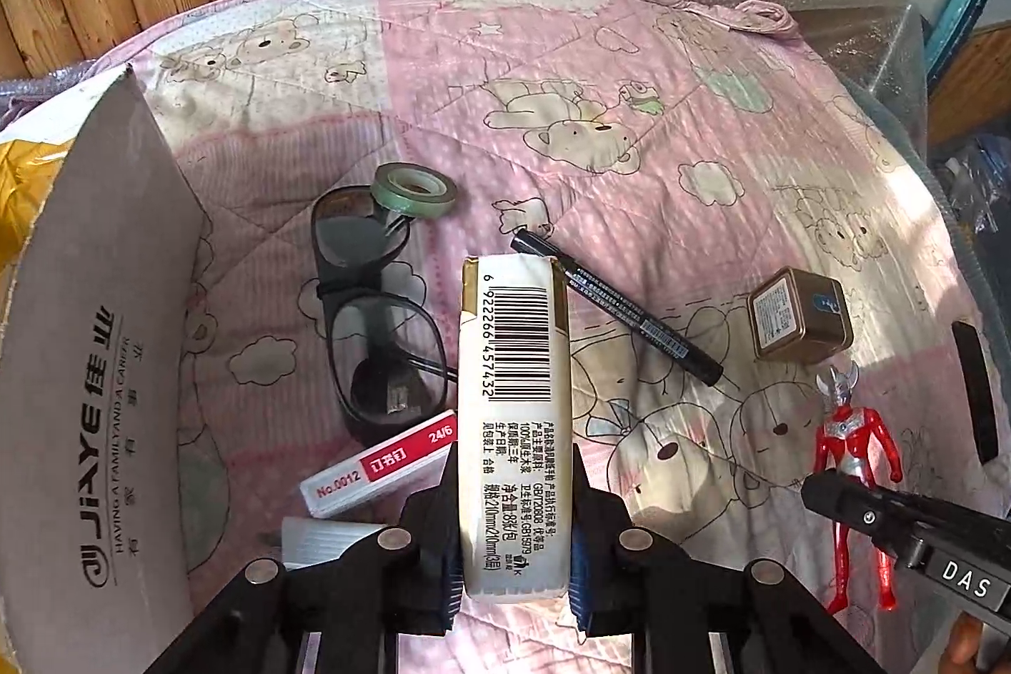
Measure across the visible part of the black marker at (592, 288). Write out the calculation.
Actual span ~ 13.6 cm
Endpoints: (515, 234), (719, 378)
Span in pixels = sqrt((719 - 515)**2 + (378 - 234)**2) = 250 px
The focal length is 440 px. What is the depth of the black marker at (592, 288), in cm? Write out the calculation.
Depth = focal length * actual span / span in pixels = 440 * 13.6 / 250 = 23.9 cm
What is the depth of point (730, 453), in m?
0.22
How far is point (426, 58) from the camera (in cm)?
29.5
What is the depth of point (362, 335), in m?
0.21
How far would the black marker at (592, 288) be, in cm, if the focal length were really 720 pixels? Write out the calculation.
Depth = focal length * actual span / span in pixels = 720 * 13.6 / 250 = 39.2 cm
